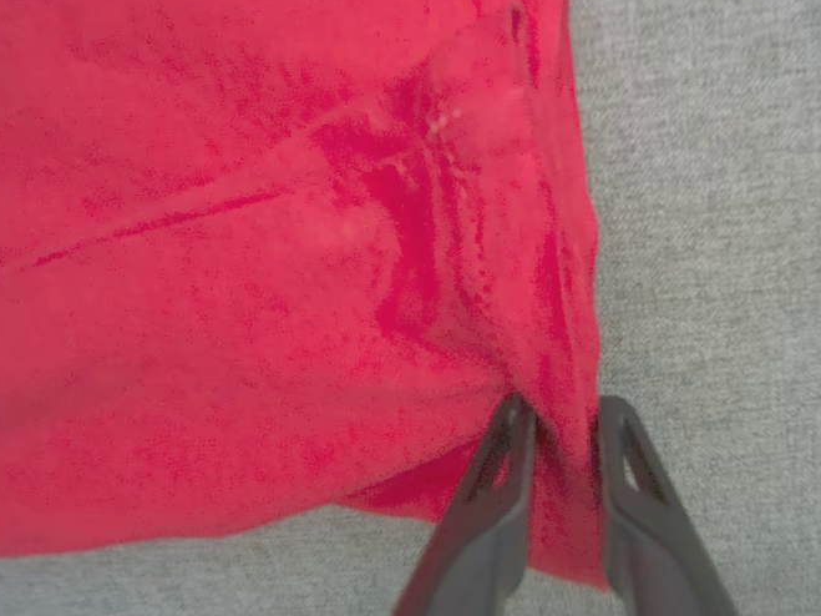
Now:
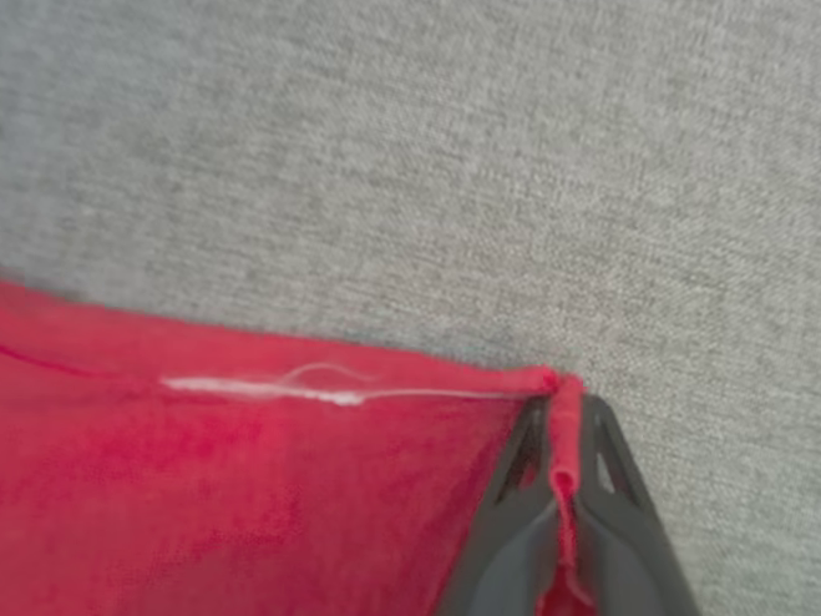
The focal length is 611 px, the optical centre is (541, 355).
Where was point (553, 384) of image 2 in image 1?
moved
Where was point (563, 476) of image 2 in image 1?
moved
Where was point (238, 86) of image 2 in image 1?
out of view
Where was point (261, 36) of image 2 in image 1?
out of view
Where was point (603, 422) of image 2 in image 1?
on the gripper
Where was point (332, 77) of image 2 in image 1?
out of view
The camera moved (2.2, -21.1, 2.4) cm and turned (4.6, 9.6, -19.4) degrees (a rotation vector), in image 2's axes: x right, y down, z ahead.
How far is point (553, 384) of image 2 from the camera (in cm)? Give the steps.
Same point in image 1: it moved, so can't triangulate
Estimated depth ≈ 9.6 cm
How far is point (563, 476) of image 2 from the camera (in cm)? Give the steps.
Same point in image 1: it moved, so can't triangulate
Estimated depth ≈ 7.8 cm
